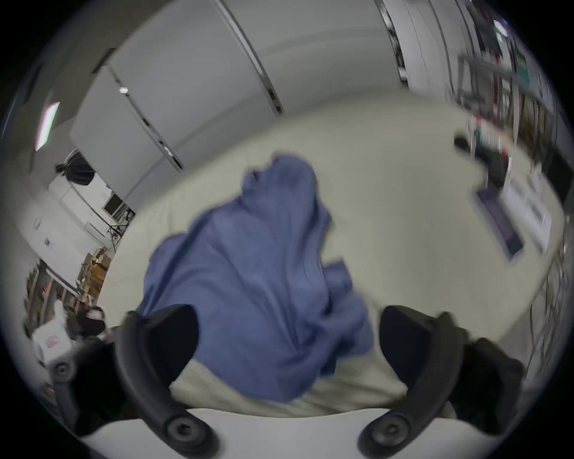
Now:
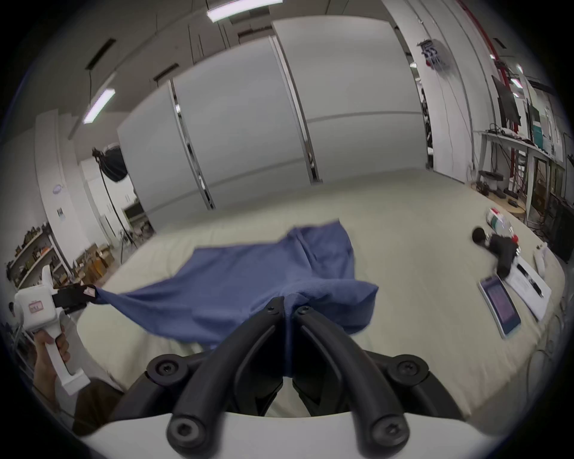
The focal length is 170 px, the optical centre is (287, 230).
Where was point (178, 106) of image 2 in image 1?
[123, 88]
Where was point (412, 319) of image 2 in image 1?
[394, 225]
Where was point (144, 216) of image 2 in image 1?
[124, 205]
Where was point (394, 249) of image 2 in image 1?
[364, 155]
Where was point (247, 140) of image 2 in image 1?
[199, 91]
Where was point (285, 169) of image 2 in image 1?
[247, 108]
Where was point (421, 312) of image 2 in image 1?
[404, 216]
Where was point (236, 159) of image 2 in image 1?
[193, 113]
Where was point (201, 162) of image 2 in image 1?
[160, 128]
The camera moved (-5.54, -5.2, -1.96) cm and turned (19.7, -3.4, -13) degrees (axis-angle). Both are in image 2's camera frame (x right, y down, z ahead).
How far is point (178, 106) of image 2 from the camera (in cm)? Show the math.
Same point in image 1: (123, 88)
Lens distortion: too large to triangulate
Depth by eye ≈ 108.6 cm
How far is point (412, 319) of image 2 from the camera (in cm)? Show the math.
Same point in image 1: (394, 225)
Lens distortion: too large to triangulate
Depth by eye ≈ 21.4 cm
